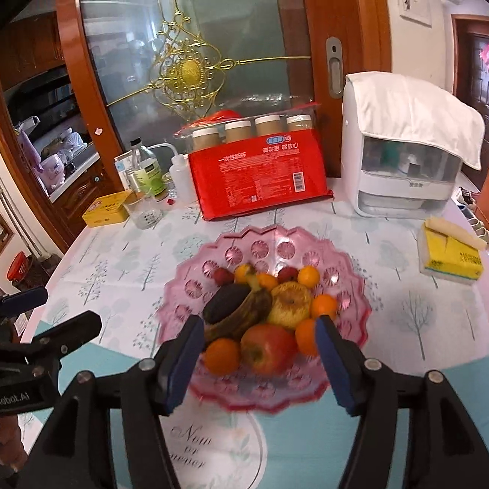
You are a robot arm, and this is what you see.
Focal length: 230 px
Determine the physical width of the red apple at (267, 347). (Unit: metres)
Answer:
Approx. 0.065 metres
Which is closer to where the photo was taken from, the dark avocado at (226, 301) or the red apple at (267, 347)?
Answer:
The red apple
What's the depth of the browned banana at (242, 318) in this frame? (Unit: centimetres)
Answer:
Approx. 27.3 centimetres
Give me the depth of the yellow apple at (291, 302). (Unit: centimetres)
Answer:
Approx. 28.6 centimetres
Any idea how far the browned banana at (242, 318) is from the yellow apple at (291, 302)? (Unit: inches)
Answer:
Approx. 2.5 inches
